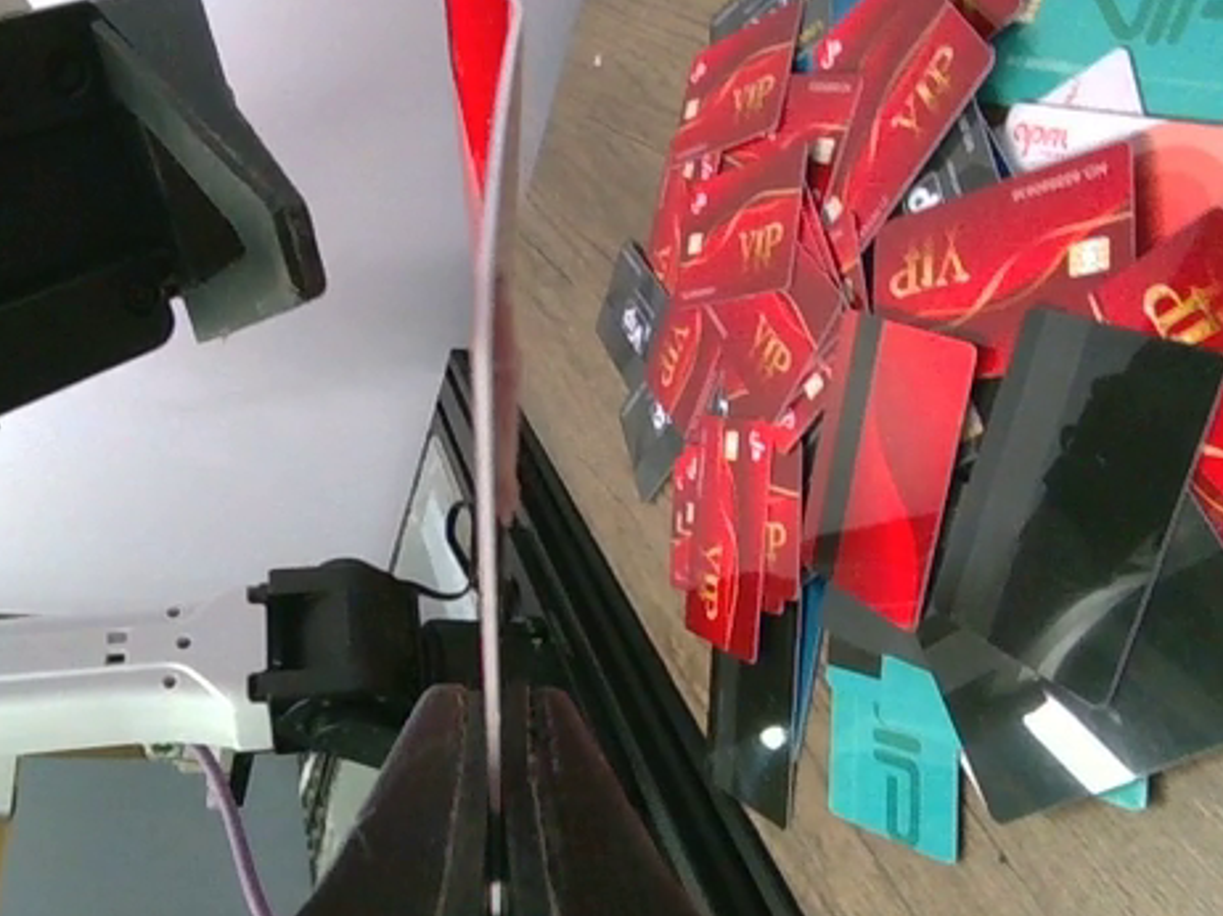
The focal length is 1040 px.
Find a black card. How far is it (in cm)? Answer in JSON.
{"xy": [1052, 546], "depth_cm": 25.2}
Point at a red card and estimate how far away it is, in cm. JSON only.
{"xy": [970, 266], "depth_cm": 28.9}
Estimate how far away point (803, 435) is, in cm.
34.7
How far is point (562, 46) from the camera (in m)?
0.692
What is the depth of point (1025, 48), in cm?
29.2
